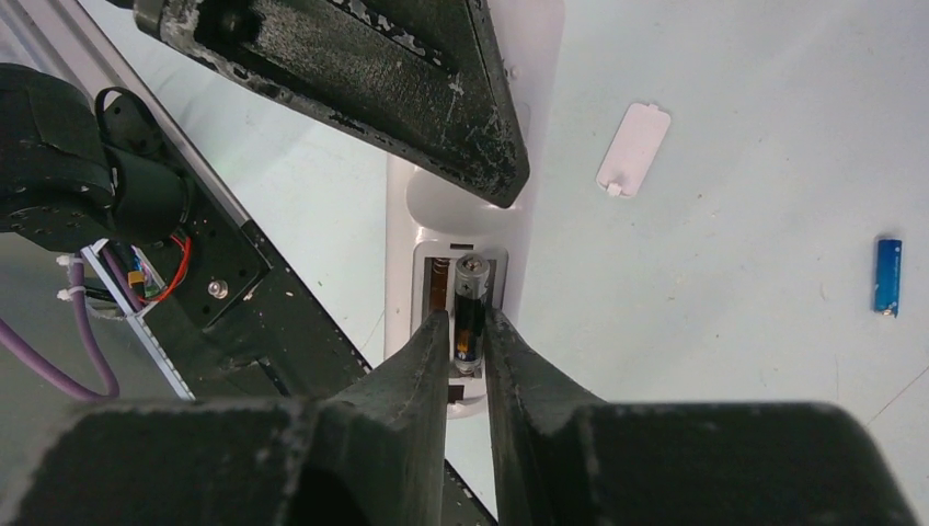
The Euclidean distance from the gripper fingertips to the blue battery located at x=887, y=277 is 10 in.
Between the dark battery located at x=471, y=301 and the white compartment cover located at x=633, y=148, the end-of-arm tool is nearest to the dark battery.
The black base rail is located 10 in from the end effector's fingertips.
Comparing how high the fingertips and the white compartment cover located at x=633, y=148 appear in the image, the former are lower.
